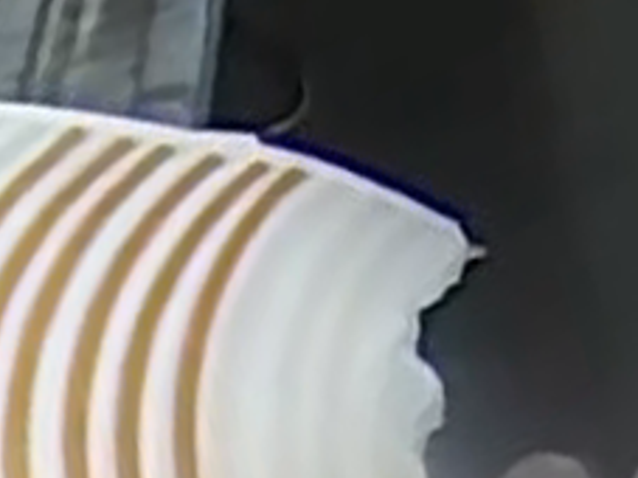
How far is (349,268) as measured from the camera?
24.26 inches

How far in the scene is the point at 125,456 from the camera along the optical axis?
51.9cm

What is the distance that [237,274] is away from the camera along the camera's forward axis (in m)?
0.59

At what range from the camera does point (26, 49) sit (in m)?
0.73

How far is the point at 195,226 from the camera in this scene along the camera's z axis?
612 mm

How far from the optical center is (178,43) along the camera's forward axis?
29.23 inches

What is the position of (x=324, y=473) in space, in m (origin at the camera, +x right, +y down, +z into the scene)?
(0.001, 0.054, 0.531)

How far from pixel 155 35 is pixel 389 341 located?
0.648 feet

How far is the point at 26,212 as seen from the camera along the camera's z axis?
0.61 metres

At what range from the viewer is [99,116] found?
66.7cm

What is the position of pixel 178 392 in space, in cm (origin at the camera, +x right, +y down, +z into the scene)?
(-3.4, 3.7, 54.4)

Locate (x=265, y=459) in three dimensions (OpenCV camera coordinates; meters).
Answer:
(-0.013, 0.051, 0.531)

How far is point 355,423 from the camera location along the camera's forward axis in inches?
21.69
